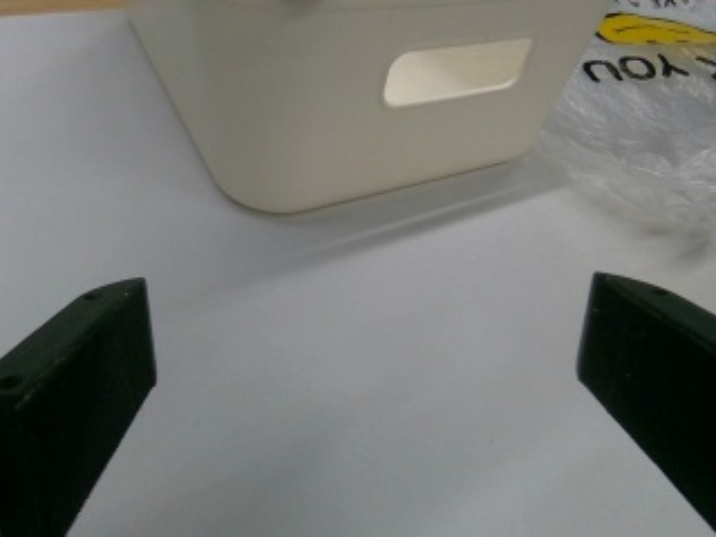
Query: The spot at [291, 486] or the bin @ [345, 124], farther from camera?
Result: the bin @ [345, 124]
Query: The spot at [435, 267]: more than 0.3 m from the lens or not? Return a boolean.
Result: false
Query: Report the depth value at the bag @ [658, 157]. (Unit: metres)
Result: 0.298 m
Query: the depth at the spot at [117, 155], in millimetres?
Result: 230 mm
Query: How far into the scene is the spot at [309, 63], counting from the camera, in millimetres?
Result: 159 mm
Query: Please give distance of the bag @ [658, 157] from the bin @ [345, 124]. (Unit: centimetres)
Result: 21.2 cm
